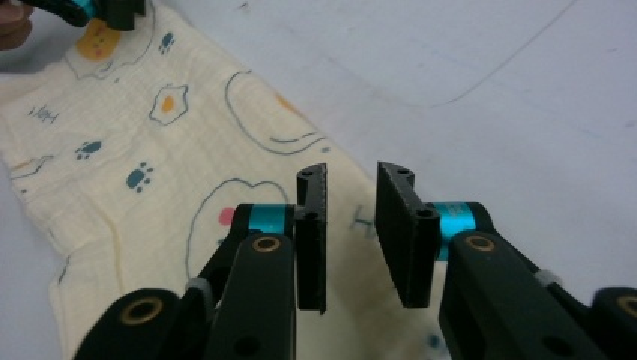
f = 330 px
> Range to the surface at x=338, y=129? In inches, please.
6.2 inches or so.
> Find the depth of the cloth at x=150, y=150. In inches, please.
Approximately 7.2 inches.
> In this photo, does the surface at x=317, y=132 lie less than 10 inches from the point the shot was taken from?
Yes
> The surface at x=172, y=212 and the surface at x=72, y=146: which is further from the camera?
the surface at x=72, y=146
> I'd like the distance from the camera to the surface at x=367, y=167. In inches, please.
The camera is 5.7 inches from the surface at x=367, y=167.
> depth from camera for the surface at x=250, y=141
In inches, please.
That's 6.6 inches.
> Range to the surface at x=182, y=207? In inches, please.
Around 6.2 inches.
